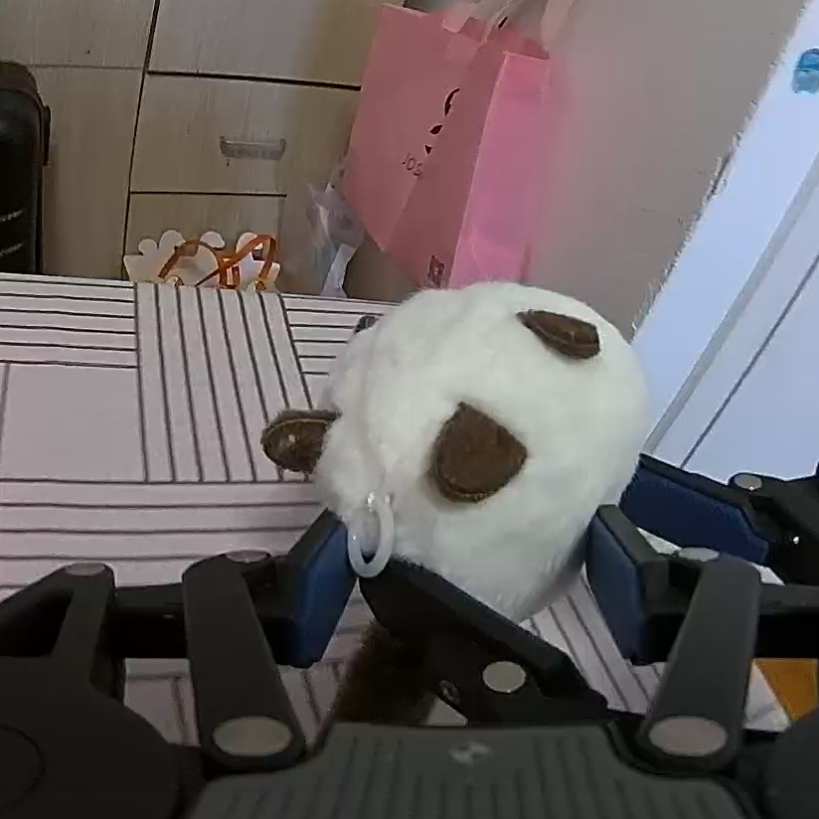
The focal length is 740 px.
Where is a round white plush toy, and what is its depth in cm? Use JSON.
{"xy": [474, 427], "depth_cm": 12.9}
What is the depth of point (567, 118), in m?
0.67
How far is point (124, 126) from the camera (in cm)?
90.7
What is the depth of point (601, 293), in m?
0.62
